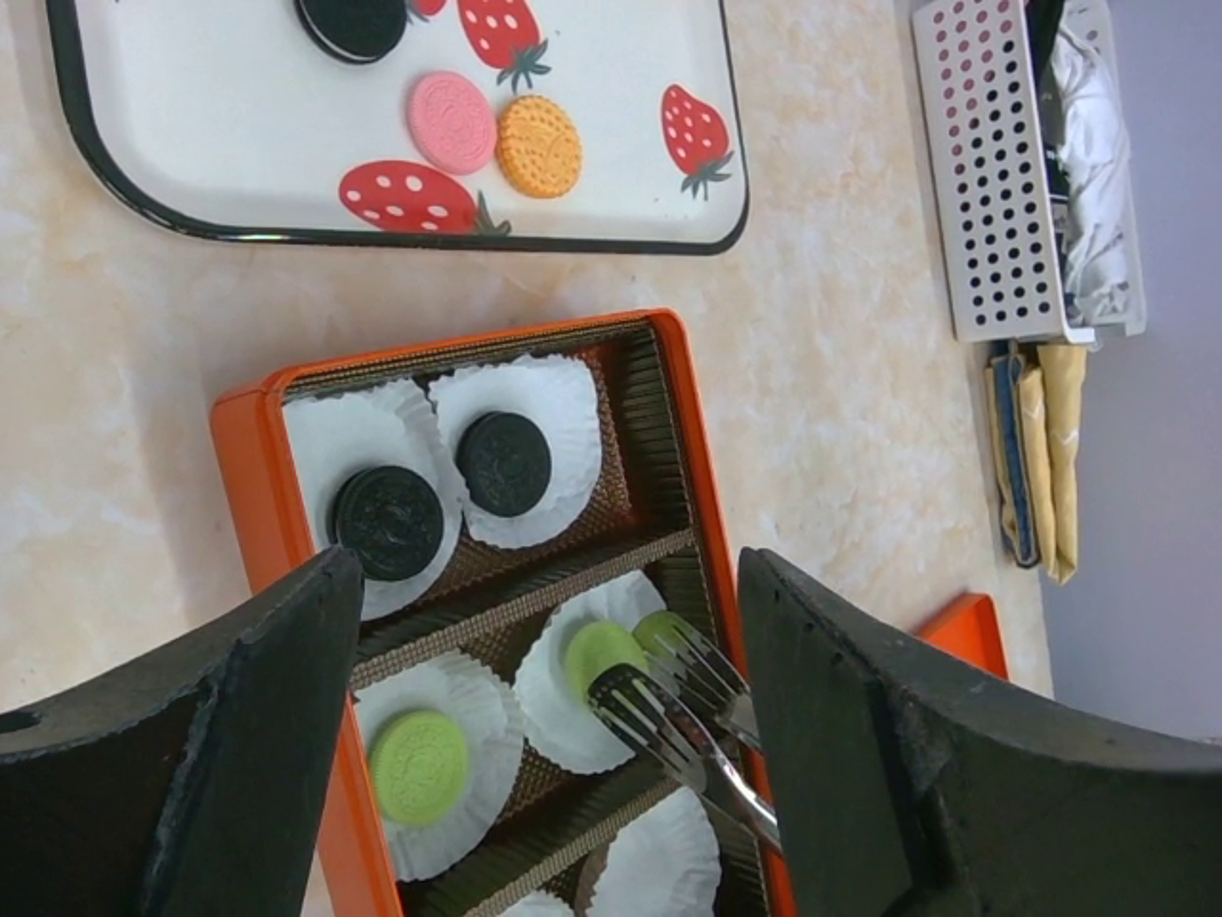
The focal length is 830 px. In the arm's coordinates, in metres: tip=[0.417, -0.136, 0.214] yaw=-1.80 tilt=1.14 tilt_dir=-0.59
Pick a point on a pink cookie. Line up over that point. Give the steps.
Pink cookie: pixel (451, 123)
Where the gripper would land: (221, 574)
Offset right in the image ~ 0.082 m
Offset up in the image ~ 0.198 m
Image right, in the arm's axes = (cos(yaw), sin(yaw)) = (cos(-1.80), sin(-1.80)) = (-0.227, -0.974)
Image up, in the arm's axes = (-sin(yaw), cos(yaw)) = (0.974, -0.227)
Move = offset right * image right + offset up * image up = 0.082 * (-0.227, -0.974) + 0.198 * (0.974, -0.227) = (0.174, -0.125) m
Goal = tip + move = (0.417, -0.136) + (0.174, -0.125) = (0.591, -0.261) m
Distance to move = sqrt(0.174**2 + (-0.125)**2) = 0.214 m
Lined up before the move (within 0.02 m)? 0.214 >= 0.02, so no
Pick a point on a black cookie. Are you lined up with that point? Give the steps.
Black cookie: pixel (388, 507)
Where the gripper would land: (221, 574)
Offset right in the image ~ 0.059 m
Offset up in the image ~ 0.026 m
Image right, in the arm's axes = (cos(yaw), sin(yaw)) = (cos(-1.80), sin(-1.80)) = (-0.227, -0.974)
Image up, in the arm's axes = (-sin(yaw), cos(yaw)) = (0.974, -0.227)
Move = offset right * image right + offset up * image up = 0.059 * (-0.227, -0.974) + 0.026 * (0.974, -0.227) = (0.012, -0.063) m
Goal = tip + move = (0.417, -0.136) + (0.012, -0.063) = (0.429, -0.199) m
Distance to move = sqrt(0.012**2 + (-0.063)**2) = 0.064 m
Lined up (within 0.02 m)? 0.064 >= 0.02, so no
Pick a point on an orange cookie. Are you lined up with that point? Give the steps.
Orange cookie: pixel (541, 148)
Where the gripper would land: (221, 574)
Offset right in the image ~ 0.130 m
Offset up in the image ~ 0.201 m
Image right, in the arm's axes = (cos(yaw), sin(yaw)) = (cos(-1.80), sin(-1.80)) = (-0.227, -0.974)
Image up, in the arm's axes = (-sin(yaw), cos(yaw)) = (0.974, -0.227)
Move = offset right * image right + offset up * image up = 0.130 * (-0.227, -0.974) + 0.201 * (0.974, -0.227) = (0.166, -0.172) m
Goal = tip + move = (0.417, -0.136) + (0.166, -0.172) = (0.583, -0.308) m
Distance to move = sqrt(0.166**2 + (-0.172)**2) = 0.239 m
Lined up (within 0.02 m)? 0.239 >= 0.02, so no
